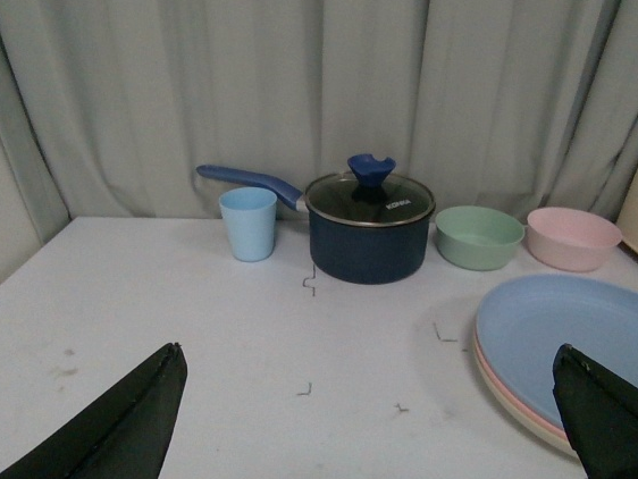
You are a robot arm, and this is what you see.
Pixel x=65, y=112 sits sixty-two centimetres from the camera.
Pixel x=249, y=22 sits fifty-five centimetres from the camera.
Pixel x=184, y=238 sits sixty-eight centimetres from the camera.
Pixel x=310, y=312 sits fifty-three centimetres from the camera.
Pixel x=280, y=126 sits sixty-three centimetres from the camera.
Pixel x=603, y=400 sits eight centimetres from the camera.
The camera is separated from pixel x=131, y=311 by fifty-three centimetres.
